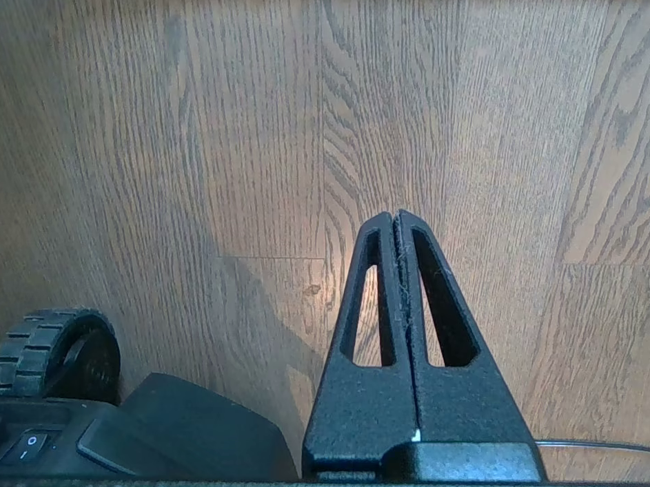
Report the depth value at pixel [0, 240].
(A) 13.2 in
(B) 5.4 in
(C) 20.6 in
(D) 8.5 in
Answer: (C)
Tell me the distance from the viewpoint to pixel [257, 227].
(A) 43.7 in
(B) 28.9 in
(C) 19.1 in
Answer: (C)
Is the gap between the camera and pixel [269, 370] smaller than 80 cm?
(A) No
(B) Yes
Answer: (B)
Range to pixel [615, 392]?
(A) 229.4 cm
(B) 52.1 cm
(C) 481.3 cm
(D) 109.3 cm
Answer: (B)
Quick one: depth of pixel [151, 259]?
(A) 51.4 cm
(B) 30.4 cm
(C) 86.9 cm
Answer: (A)
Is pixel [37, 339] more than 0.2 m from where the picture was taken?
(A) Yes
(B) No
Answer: (A)
